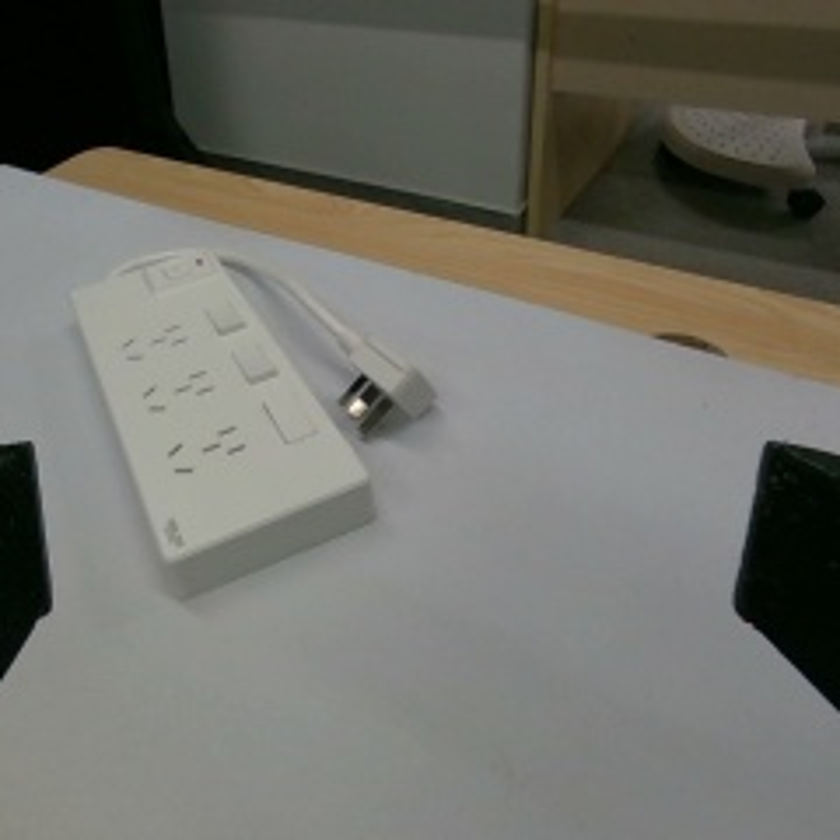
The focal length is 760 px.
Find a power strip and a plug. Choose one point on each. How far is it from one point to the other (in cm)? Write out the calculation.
Power strip: at (246, 467), depth ≈ 30.9 cm
Plug: at (390, 386), depth ≈ 32.8 cm
Gap across the image ≈ 6.9 cm
Depth gap = 32.8 - 30.9 = 1.9 cm
Straight-line distance = √(gap across the image² + depth gap²) = √(6.9² + 1.9²) = 7.2 cm
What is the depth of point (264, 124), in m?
1.768
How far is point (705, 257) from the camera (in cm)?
148.6
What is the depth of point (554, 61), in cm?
135.8
